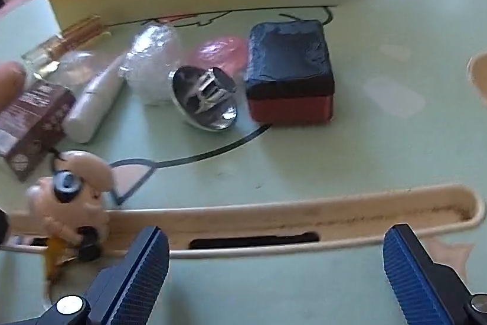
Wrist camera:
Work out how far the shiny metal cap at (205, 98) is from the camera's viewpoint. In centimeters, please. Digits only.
16.4
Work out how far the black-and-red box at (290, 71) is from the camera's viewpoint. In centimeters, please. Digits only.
15.8
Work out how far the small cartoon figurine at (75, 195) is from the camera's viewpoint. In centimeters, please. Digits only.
11.6
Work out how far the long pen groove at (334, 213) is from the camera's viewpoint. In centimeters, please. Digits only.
14.2
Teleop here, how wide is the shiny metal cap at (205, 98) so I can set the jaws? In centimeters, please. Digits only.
3.0
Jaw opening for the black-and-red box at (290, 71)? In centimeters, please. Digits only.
3.8
